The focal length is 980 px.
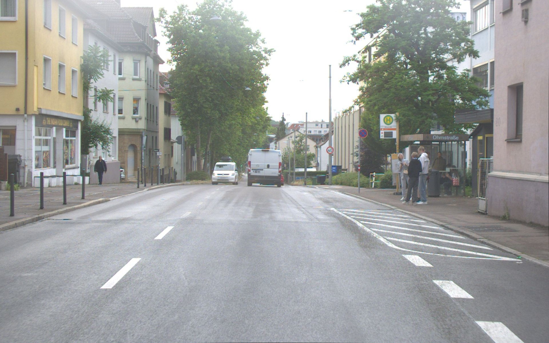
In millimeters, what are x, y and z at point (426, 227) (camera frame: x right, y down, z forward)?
(3522, 1358, 22480)

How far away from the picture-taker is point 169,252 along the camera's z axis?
14454 mm

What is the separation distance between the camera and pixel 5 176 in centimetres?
3899

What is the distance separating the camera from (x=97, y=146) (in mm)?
57304

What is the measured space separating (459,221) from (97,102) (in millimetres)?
37279

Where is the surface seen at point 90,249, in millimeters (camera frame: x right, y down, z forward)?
(-2800, 1249, 15089)

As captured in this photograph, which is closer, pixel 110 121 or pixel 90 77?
pixel 90 77

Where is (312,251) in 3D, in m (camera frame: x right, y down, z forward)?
(0.62, 1.29, 15.30)

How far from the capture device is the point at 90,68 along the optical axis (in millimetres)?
54416

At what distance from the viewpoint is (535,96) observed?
22.3m

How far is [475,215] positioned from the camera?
1064 inches

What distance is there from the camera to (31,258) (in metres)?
13.8

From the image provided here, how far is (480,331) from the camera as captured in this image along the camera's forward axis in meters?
8.82

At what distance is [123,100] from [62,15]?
73.5ft

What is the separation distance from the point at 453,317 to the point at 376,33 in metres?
36.7

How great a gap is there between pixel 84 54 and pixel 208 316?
1773 inches

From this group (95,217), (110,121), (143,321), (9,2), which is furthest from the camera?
(110,121)

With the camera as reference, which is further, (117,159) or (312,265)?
(117,159)

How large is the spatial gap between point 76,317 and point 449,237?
1230 cm

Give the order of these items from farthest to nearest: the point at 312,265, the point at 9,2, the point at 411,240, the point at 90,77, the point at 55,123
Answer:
1. the point at 90,77
2. the point at 55,123
3. the point at 9,2
4. the point at 411,240
5. the point at 312,265

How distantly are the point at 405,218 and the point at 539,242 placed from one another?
806cm

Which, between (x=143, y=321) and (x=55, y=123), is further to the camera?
(x=55, y=123)

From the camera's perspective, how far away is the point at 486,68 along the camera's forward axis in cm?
5417
